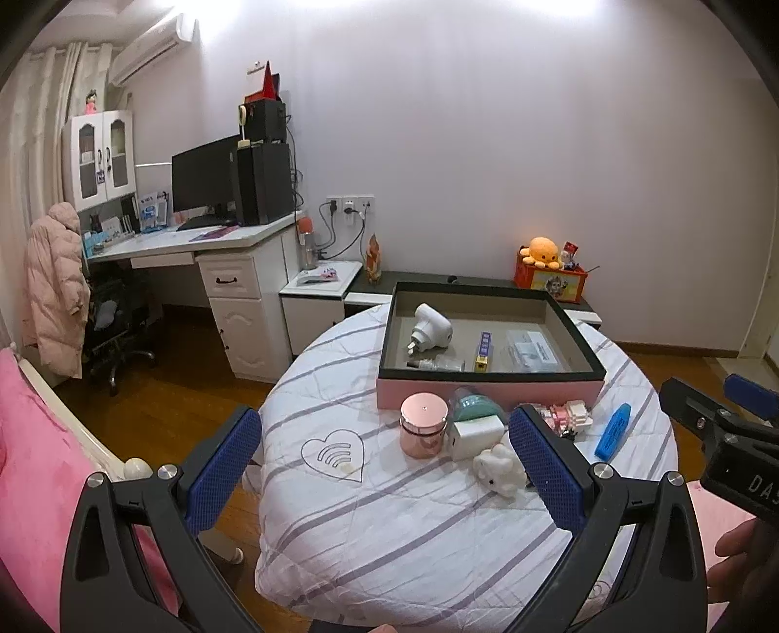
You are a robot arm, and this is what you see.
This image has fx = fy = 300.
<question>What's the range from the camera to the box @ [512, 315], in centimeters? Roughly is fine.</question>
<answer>about 50 centimeters</answer>
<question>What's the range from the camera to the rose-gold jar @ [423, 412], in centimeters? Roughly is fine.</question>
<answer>about 27 centimeters</answer>
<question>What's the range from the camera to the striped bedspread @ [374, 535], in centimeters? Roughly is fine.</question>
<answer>about 20 centimeters</answer>
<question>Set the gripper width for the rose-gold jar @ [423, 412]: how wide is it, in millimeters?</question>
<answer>about 41 millimeters</answer>
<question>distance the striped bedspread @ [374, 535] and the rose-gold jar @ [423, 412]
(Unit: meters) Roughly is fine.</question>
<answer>about 0.12 meters</answer>
